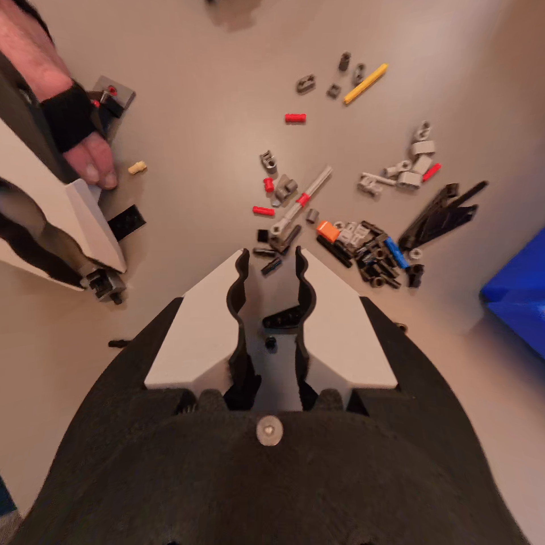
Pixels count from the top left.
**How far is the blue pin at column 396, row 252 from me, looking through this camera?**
6.1 inches

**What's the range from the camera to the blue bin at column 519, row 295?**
4.6 inches

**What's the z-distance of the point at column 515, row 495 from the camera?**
5.6 inches

